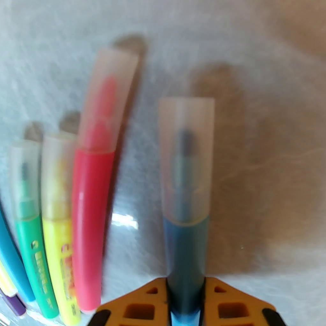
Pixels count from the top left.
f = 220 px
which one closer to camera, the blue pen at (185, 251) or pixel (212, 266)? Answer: the blue pen at (185, 251)
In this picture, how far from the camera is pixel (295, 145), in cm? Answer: around 7 cm
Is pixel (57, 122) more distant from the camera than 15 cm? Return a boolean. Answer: false
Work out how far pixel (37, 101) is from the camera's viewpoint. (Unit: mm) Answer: around 81 mm
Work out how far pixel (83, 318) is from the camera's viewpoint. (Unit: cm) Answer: around 12 cm
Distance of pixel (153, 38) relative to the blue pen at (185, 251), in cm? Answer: around 8 cm
